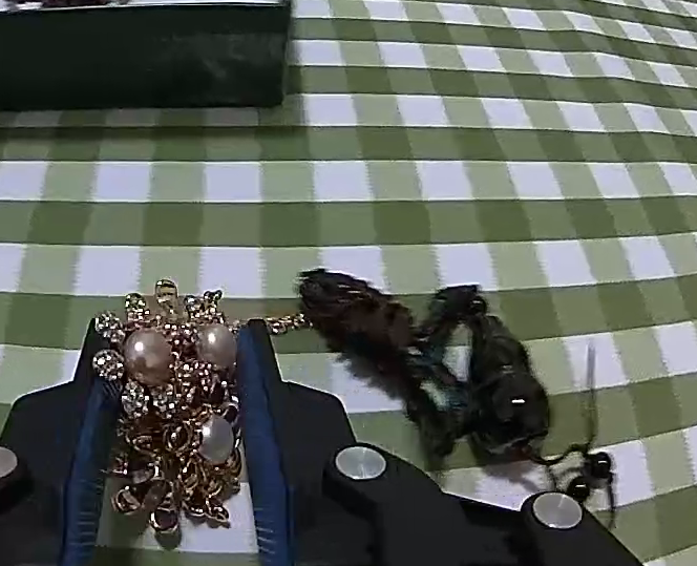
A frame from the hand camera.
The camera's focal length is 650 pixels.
The image puts pixel (380, 71) at a depth of 20cm.
The camera sees pixel (652, 236) at a depth of 18cm.
The distance from the camera to pixel (25, 323) comes out to 13cm.
The distance from the camera to pixel (690, 22) is 26cm.
